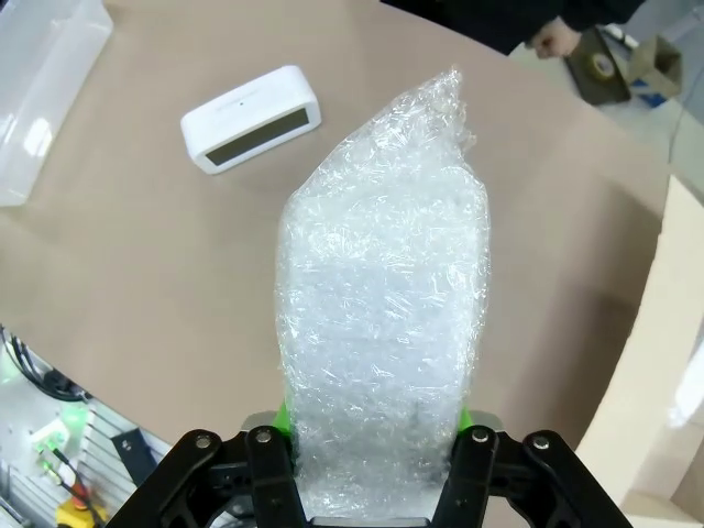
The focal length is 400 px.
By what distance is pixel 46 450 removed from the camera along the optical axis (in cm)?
48.8

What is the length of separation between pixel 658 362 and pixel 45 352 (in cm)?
71.5

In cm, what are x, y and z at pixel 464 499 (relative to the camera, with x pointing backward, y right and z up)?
(-7.5, 2.4, -4.9)

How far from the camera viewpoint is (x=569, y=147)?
1.377 feet

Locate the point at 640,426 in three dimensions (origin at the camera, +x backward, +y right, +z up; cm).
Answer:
(-29.9, 28.4, -15.1)

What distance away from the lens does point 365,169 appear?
0.097m

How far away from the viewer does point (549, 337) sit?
0.417 metres

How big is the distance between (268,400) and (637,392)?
1.246 ft

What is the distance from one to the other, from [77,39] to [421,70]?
0.431 m

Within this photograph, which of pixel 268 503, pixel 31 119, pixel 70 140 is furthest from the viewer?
pixel 70 140

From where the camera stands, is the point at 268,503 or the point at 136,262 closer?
the point at 268,503

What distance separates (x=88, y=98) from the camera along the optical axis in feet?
1.363

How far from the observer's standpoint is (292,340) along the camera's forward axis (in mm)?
99

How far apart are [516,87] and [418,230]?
43.6 centimetres

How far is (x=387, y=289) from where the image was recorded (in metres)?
0.092

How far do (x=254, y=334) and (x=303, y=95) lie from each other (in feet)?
0.818

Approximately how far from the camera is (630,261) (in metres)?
0.419

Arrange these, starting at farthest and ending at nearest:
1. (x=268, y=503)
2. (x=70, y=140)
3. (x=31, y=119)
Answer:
1. (x=70, y=140)
2. (x=31, y=119)
3. (x=268, y=503)

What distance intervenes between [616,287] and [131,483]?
2.648ft

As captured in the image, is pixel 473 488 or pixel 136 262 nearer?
pixel 473 488

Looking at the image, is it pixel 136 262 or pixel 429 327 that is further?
pixel 136 262

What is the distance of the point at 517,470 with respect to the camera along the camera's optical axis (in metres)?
0.089

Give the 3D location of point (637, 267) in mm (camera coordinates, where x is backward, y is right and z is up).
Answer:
(-419, 364, 7)
